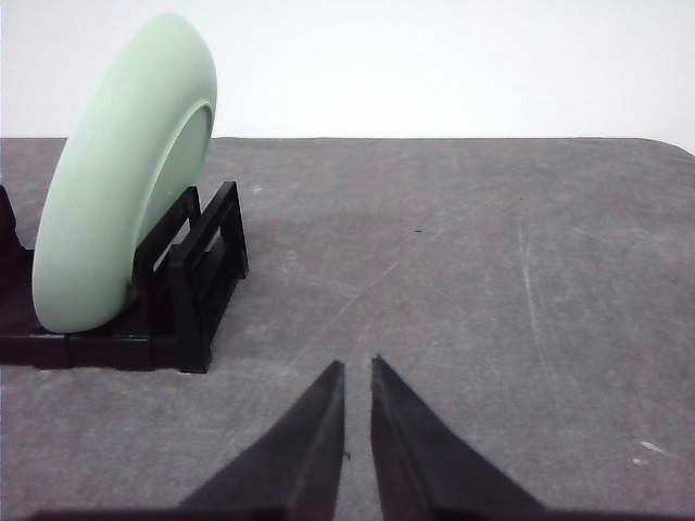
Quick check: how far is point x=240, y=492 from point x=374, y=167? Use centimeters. 55.5
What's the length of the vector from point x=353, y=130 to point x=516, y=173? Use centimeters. 23.9
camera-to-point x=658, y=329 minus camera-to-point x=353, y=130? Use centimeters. -36.3
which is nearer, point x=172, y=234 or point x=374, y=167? point x=172, y=234
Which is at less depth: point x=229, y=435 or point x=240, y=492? point x=240, y=492
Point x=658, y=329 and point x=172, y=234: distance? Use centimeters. 32.4
